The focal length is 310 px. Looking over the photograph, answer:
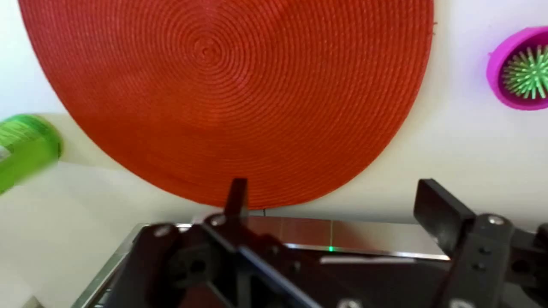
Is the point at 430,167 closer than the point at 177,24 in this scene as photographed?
No

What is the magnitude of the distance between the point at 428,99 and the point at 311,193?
14.9cm

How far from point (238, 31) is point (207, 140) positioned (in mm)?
118

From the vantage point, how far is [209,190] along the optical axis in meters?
0.368

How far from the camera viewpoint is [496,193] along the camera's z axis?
311 millimetres

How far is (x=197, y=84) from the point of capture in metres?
0.306

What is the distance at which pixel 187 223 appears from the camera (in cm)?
40.9

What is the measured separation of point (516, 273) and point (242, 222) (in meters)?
0.103

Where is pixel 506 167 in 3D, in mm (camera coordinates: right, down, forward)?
(218, 12, 296)

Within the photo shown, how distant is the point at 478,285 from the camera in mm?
76

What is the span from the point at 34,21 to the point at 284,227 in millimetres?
316

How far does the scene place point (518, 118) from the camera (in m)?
0.272

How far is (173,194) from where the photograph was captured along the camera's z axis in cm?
38.3

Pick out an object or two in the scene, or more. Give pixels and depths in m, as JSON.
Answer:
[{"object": "purple cup", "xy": [495, 77], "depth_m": 0.230}, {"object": "spiky green ball", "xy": [531, 72], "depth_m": 0.232}]

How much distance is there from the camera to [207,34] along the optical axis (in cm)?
28.1

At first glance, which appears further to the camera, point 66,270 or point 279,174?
point 66,270

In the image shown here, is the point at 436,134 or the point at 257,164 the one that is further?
the point at 257,164

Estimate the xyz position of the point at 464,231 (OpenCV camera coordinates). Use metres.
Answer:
(0.074, 0.030, 0.123)
